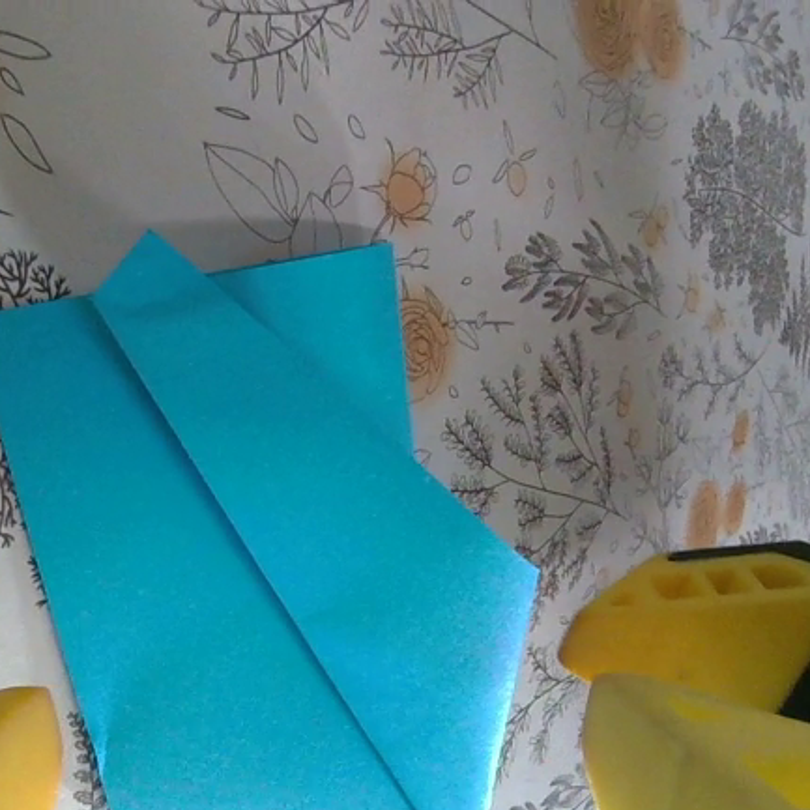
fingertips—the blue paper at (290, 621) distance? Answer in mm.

about 68 mm

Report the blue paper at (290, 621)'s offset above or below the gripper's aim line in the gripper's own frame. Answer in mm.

down: 33 mm

